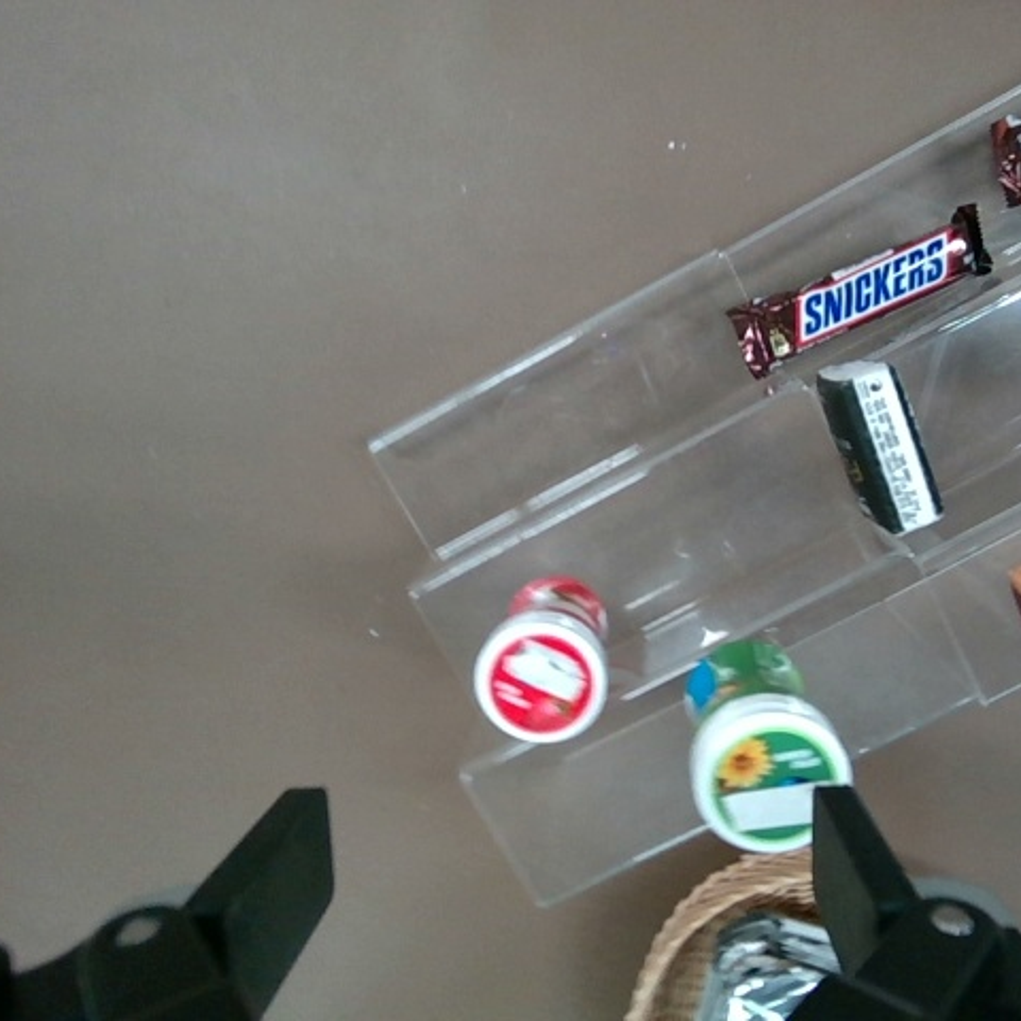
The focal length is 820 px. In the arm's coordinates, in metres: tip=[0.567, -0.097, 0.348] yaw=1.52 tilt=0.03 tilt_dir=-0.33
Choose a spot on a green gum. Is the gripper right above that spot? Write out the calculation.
Green gum: pixel (766, 758)
Where the gripper would land: (619, 506)
Offset right in the image ≈ 0.056 m
Offset up in the image ≈ -0.053 m
Image right, in the arm's axes = (cos(yaw), sin(yaw)) = (cos(1.52), sin(1.52)) = (0.051, 0.999)
Image up, in the arm's axes = (-sin(yaw), cos(yaw)) = (-0.999, 0.051)
Move = offset right × image right + offset up × image up = 0.056 × (0.051, 0.999) + (-0.053) × (-0.999, 0.051) = (0.056, 0.053) m
Target = tip + move = (0.567, -0.097) + (0.056, 0.053) = (0.623, -0.044) m
Distance to move = √(0.056² + 0.053²) = 0.077 m
Lined up (within 0.02 m)? 0.077 ≥ 0.02, so no
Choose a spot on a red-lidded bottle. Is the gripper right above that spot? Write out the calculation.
Red-lidded bottle: pixel (543, 662)
Where the gripper would land: (619, 506)
Offset right in the image ≈ -0.028 m
Offset up in the image ≈ -0.038 m
Image right, in the arm's axes = (cos(yaw), sin(yaw)) = (cos(1.52), sin(1.52)) = (0.051, 0.999)
Image up, in the arm's axes = (-sin(yaw), cos(yaw)) = (-0.999, 0.051)
Move = offset right × image right + offset up × image up = -0.028 × (0.051, 0.999) + (-0.038) × (-0.999, 0.051) = (0.037, -0.030) m
Target = tip + move = (0.567, -0.097) + (0.037, -0.030) = (0.604, -0.127) m
Distance to move = √(0.037² + (-0.030)²) = 0.048 m
Lined up (within 0.02 m)? 0.048 ≥ 0.02, so no
